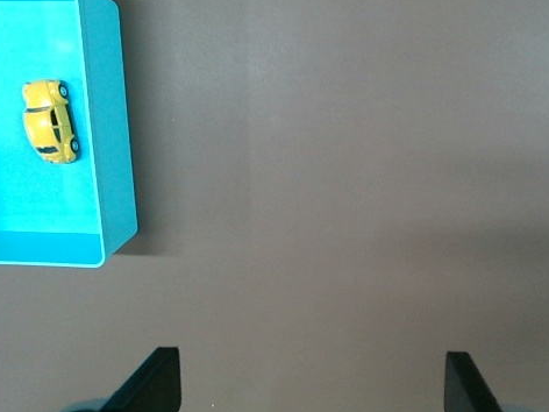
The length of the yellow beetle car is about 0.101m.
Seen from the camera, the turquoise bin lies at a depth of 0.562m.
